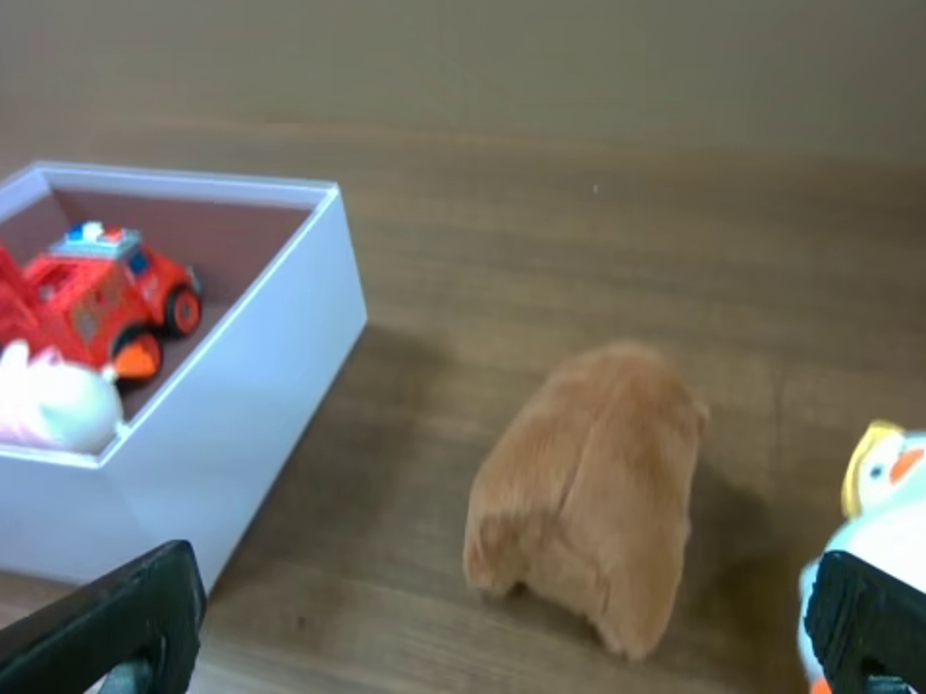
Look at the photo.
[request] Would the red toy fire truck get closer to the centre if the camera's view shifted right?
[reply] no
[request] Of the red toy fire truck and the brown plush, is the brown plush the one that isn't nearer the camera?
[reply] no
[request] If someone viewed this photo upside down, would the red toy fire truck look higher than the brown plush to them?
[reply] no
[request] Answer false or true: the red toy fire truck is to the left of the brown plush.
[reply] true
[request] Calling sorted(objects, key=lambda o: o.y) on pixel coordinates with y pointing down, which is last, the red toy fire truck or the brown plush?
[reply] the brown plush
